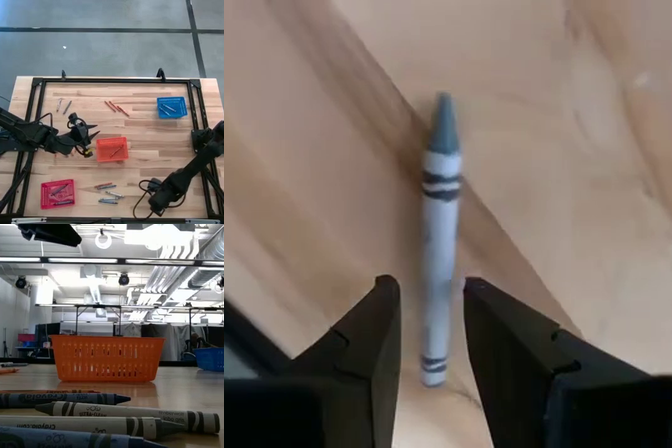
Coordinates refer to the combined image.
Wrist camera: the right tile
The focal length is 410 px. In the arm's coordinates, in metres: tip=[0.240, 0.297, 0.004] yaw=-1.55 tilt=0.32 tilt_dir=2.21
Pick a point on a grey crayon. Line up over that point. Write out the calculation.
Grey crayon: pixel (436, 237)
Where the gripper would land: (441, 283)
Offset right in the image ≈ -0.002 m
Offset up in the image ≈ 0.015 m
Image right, in the arm's axes = (cos(yaw), sin(yaw)) = (cos(-1.55), sin(-1.55)) = (0.021, -1.000)
Image up, in the arm's axes = (-sin(yaw), cos(yaw)) = (1.000, 0.021)
Move = offset right × image right + offset up × image up = -0.002 × (0.021, -1.000) + 0.015 × (1.000, 0.021) = (0.015, 0.002) m
Goal = tip + move = (0.240, 0.297) + (0.015, 0.002) = (0.255, 0.299) m
Length of the move = √(0.015² + 0.002²) = 0.015 m
Lined up already (within 0.02 m)? 0.015 < 0.02, so yes
